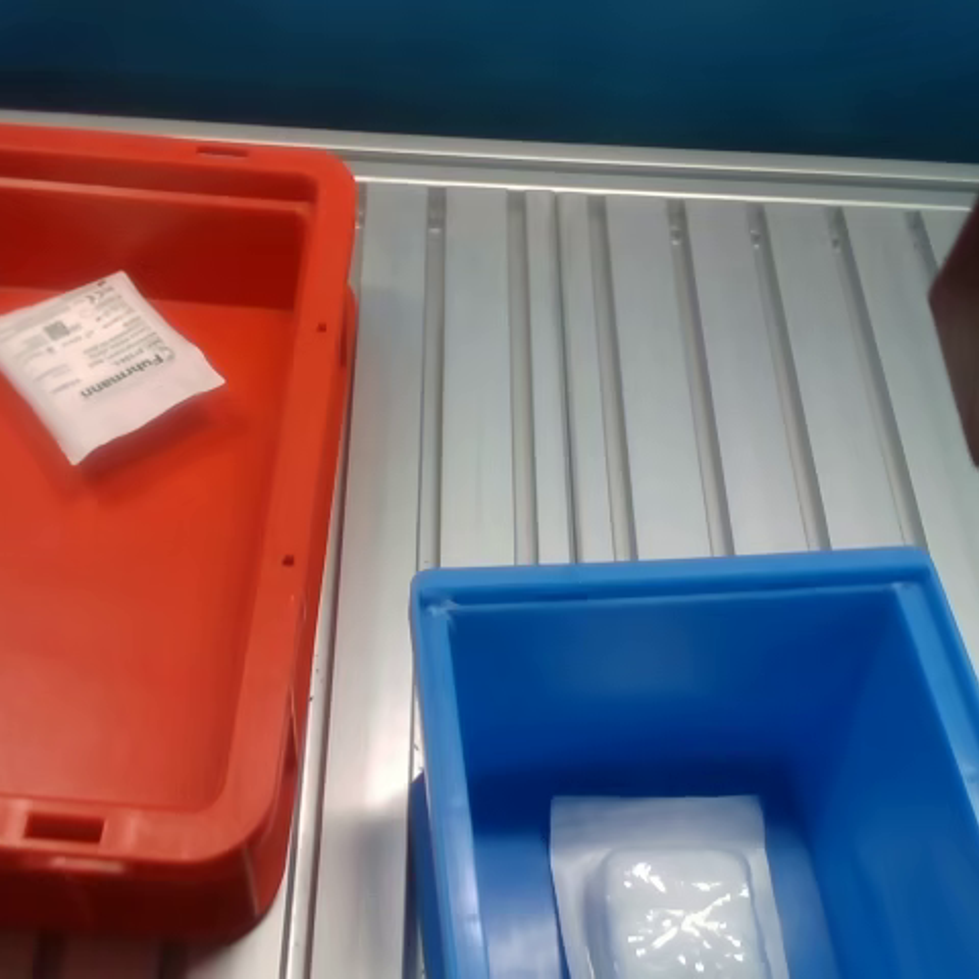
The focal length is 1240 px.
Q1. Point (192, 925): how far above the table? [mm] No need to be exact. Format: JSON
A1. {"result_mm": 18}

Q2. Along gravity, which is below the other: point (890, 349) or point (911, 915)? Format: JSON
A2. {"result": "point (890, 349)"}

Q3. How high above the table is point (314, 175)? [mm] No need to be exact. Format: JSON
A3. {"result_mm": 77}

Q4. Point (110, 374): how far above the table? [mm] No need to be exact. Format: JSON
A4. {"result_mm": 30}

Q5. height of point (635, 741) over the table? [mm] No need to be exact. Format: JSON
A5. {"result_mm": 35}

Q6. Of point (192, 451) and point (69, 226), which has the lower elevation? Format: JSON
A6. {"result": "point (192, 451)"}

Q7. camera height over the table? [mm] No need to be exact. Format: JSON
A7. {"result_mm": 427}

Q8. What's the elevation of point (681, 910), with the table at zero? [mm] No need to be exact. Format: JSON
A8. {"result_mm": 40}

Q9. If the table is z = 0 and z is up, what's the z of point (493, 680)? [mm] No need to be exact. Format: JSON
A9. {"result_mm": 84}

